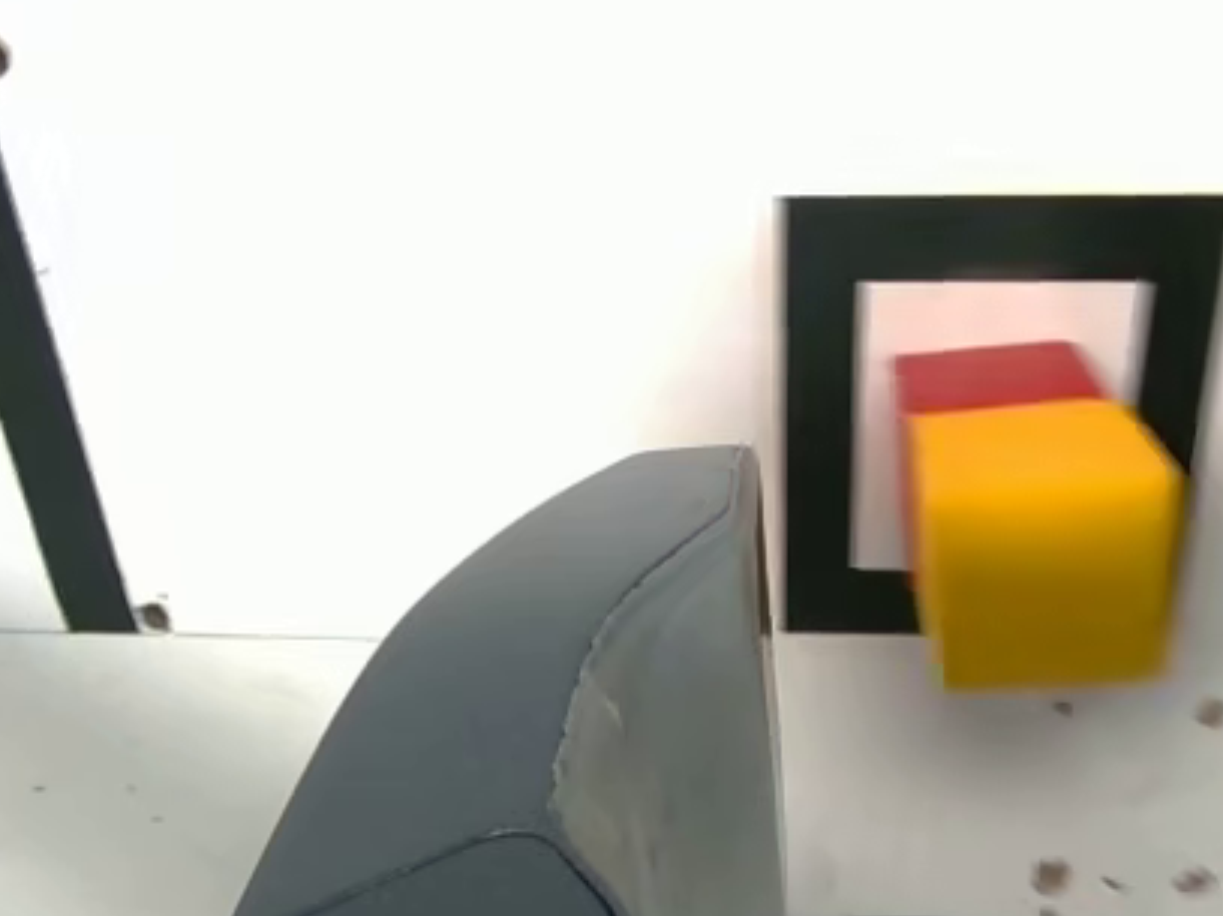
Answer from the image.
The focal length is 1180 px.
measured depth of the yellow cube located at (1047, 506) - 19 centimetres
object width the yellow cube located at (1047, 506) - 4 centimetres
